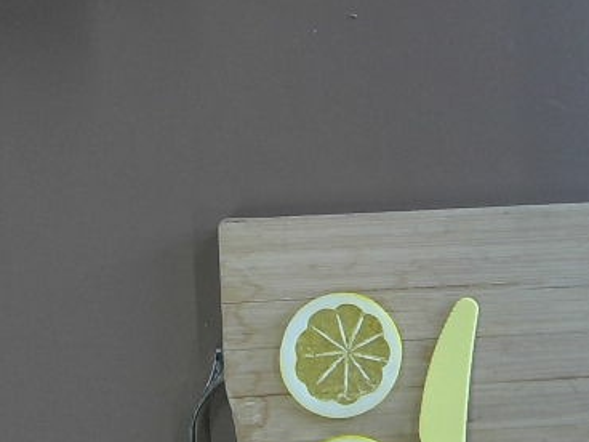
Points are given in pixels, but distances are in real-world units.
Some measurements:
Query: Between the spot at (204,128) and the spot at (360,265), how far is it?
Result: 10.4 cm.
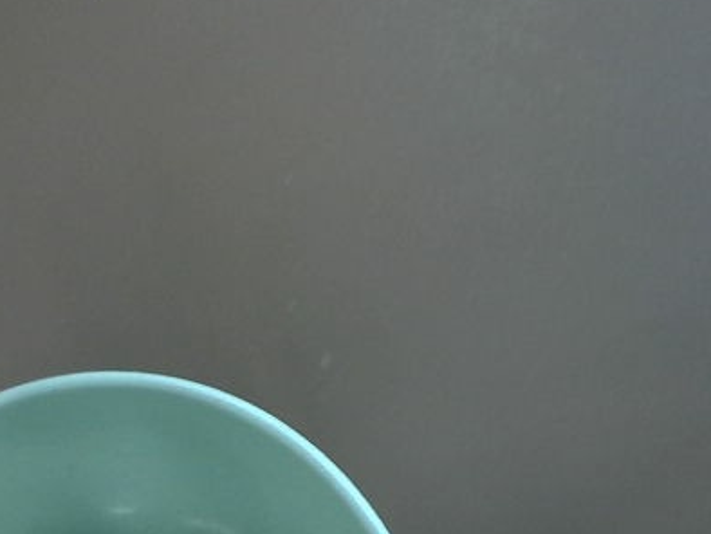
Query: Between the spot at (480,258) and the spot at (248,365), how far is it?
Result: 8.2 cm.
